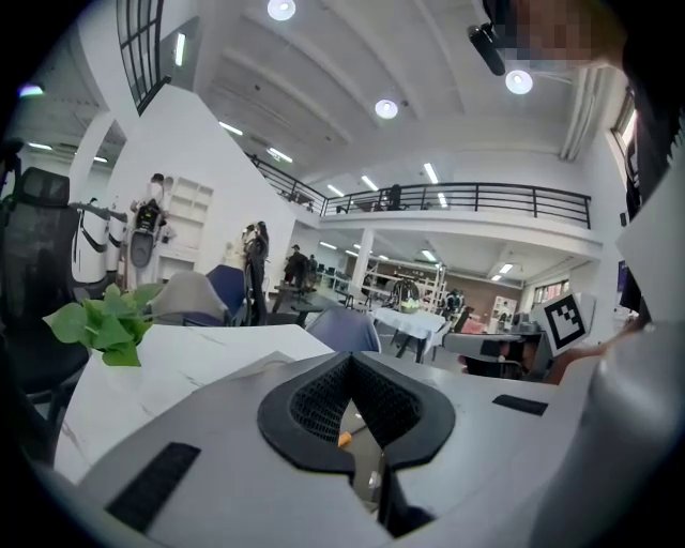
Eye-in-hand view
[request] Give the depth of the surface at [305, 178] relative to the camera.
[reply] 677.2 centimetres from the camera.
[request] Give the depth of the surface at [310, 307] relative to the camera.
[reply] 109.7 centimetres from the camera.
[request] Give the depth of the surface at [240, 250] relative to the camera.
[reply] 283.7 centimetres from the camera.
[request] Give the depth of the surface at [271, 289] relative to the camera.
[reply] 343.0 centimetres from the camera.
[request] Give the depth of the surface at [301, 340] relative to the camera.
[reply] 58.4 centimetres from the camera.
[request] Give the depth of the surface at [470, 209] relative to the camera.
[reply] 297.6 centimetres from the camera.
